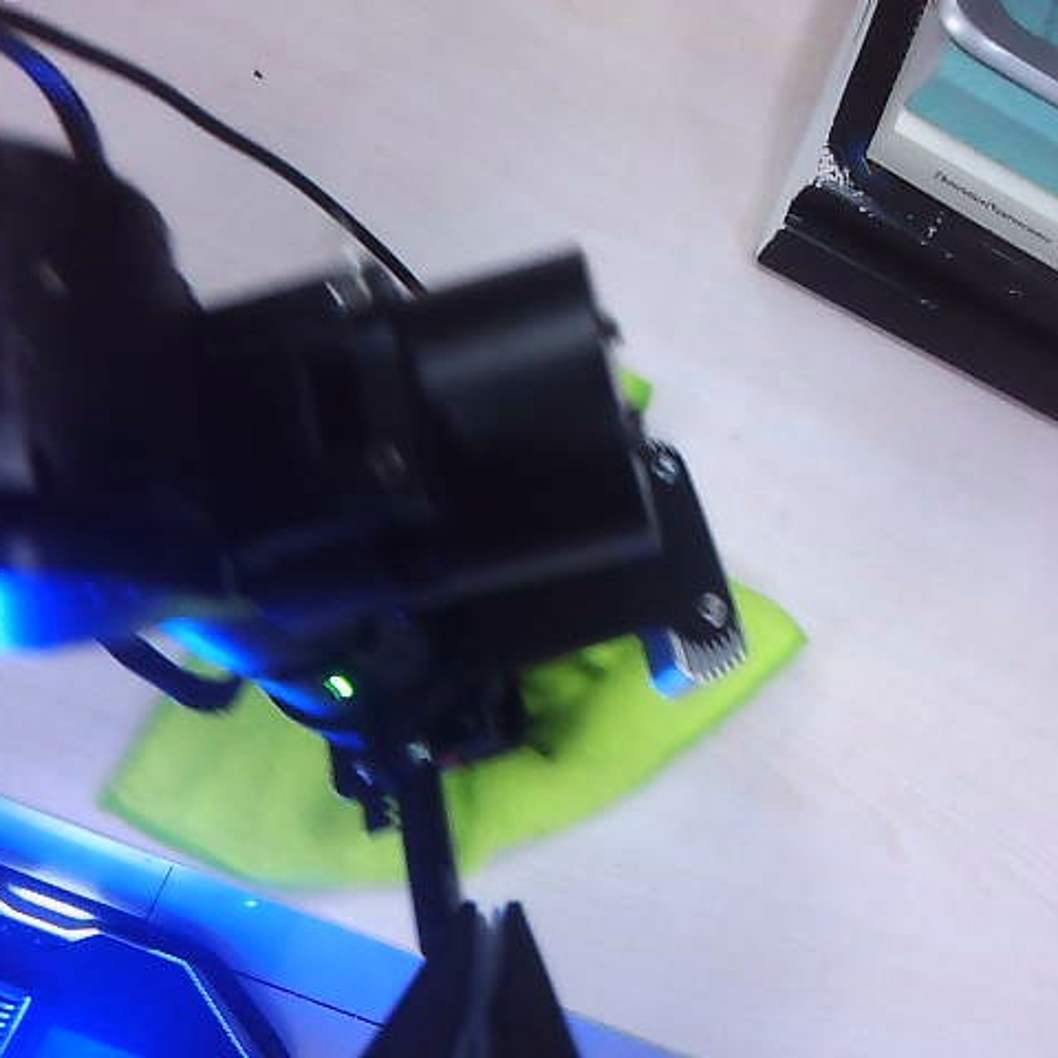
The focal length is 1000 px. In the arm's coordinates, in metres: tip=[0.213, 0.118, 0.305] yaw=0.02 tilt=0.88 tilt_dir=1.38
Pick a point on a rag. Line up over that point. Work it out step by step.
Rag: at (241, 796)
Going straight down, the gripper lands at: (363, 857)
Offset right in the image ≈ -0.044 m
Offset up in the image ≈ 0.020 m
Image right, in the arm's axes = (cos(yaw), sin(yaw)) = (cos(0.02), sin(0.02)) = (1.000, 0.020)
Image up, in the arm's axes = (-sin(yaw), cos(yaw)) = (-0.020, 1.000)
Move = offset right * image right + offset up * image up = -0.044 * (1.000, 0.020) + 0.020 * (-0.020, 1.000) = (-0.044, 0.019) m
Goal = tip + move = (0.213, 0.118) + (-0.044, 0.019) = (0.169, 0.137) m
Distance to move = sqrt((-0.044)^2 + 0.019^2) = 0.048 m
Lined up to begin with (within 0.02 m)? 0.048 >= 0.02, so no
